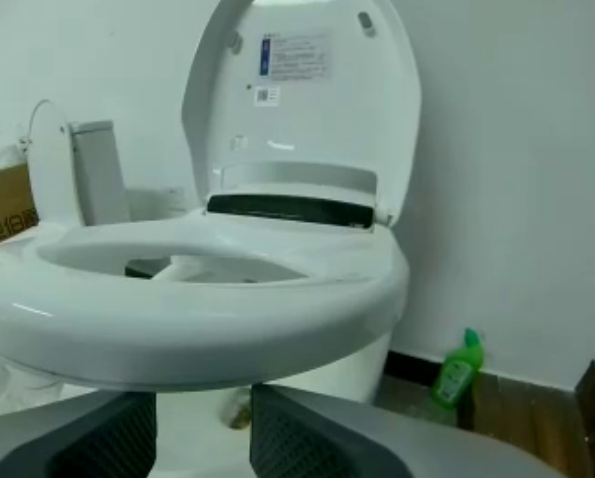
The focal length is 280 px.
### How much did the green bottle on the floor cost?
Can't tell from the photo.

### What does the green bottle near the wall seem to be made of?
It seems to be made of plastic.

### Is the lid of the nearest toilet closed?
No, it's raised.

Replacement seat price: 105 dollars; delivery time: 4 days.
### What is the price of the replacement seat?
The replacement seat costs 105 dollars.

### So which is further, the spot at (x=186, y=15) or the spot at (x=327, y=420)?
spot at (x=186, y=15)

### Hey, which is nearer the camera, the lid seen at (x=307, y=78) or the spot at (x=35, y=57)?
lid seen at (x=307, y=78)

